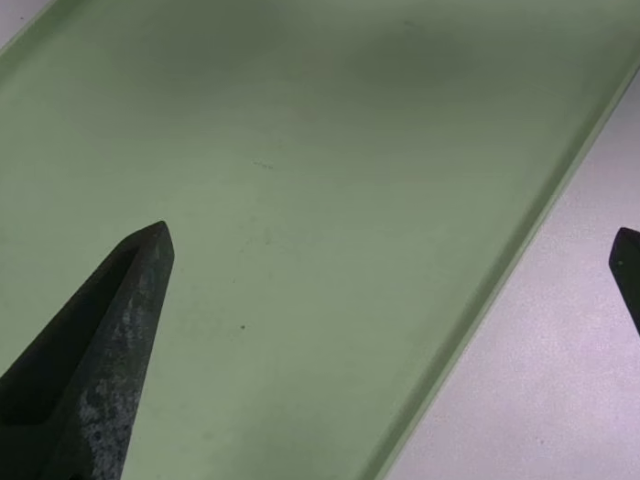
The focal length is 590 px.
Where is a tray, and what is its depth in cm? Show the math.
Pixel: (328, 94)
Endpoints: (33, 21), (486, 304)
Apparent size = sqrt((486 - 33)**2 + (304 - 21)**2) = 534 px
Physical size ~ 26.9 cm
Depth = focal length * physical size / apparent size = 590 * 26.9 / 534 = 29.7 cm
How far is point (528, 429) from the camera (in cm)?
25.8
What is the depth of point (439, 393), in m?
0.262
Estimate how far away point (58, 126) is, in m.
0.293
